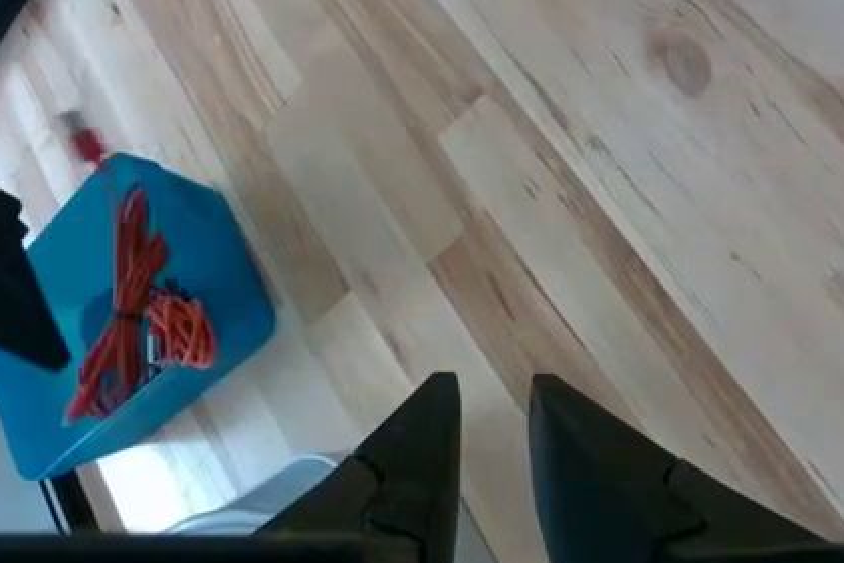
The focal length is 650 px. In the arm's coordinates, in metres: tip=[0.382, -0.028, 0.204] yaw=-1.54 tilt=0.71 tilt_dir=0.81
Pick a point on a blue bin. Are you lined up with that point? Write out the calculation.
Blue bin: at (212, 268)
Where the gripper would land if it went straight down: (711, 397)
Error right in the picture: about -0.246 m
Error up in the picture: about 0.072 m
Picture right, in the arm's axes = (cos(yaw), sin(yaw)) = (cos(-1.54), sin(-1.54)) = (0.031, -1.000)
Picture up, in the arm's axes = (-sin(yaw), cos(yaw)) = (1.000, 0.031)
Move = error right * picture right + error up * picture up = -0.246 * (0.031, -1.000) + 0.072 * (1.000, 0.031) = (0.064, 0.248) m
Target = tip + move = (0.382, -0.028) + (0.064, 0.248) = (0.446, 0.220) m
Length of the move = sqrt(0.064^2 + 0.248^2) = 0.256 m
Lined up (within 0.02 m)? 0.256 >= 0.02, so no
